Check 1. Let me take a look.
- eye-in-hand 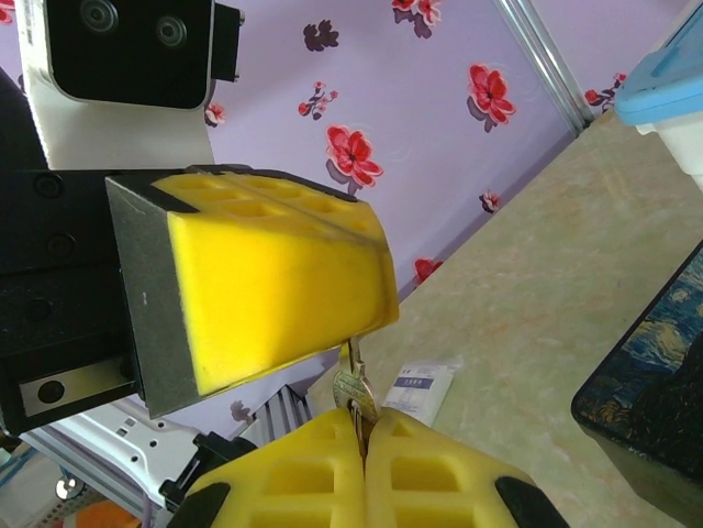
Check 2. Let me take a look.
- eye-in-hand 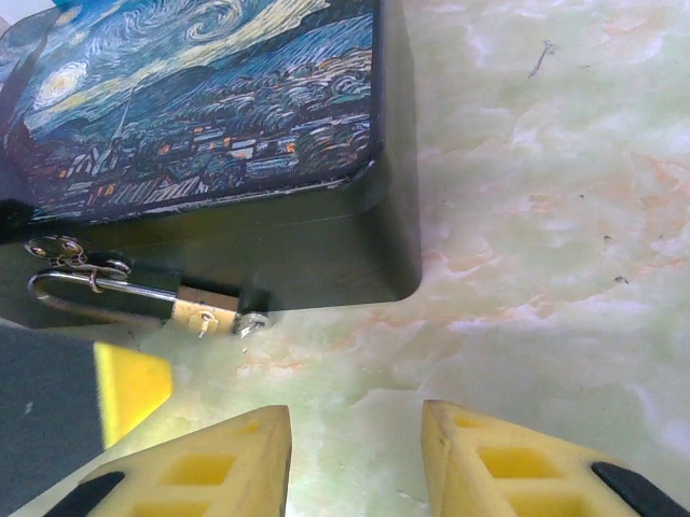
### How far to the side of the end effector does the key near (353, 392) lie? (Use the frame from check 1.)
left by 2 millimeters

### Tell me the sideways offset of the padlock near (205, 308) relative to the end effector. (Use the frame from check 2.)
left by 62 millimeters

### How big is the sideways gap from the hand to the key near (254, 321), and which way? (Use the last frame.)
left by 45 millimeters

